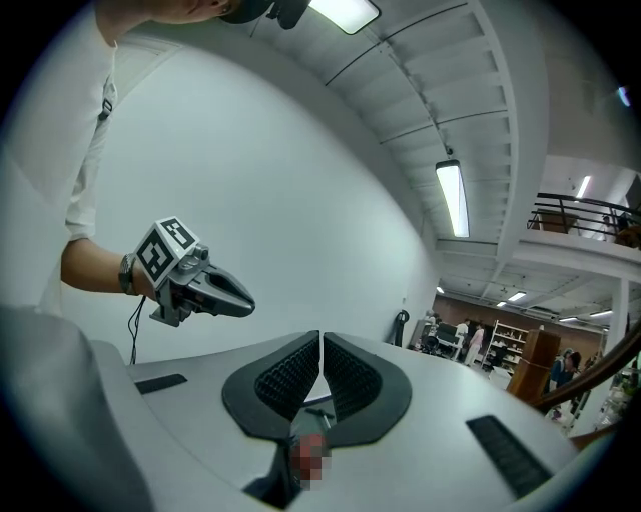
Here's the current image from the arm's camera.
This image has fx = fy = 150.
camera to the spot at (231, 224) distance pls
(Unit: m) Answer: 0.621 metres.
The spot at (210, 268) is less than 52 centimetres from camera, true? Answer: Yes.
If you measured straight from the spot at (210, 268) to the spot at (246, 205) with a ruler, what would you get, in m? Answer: 0.518 metres.
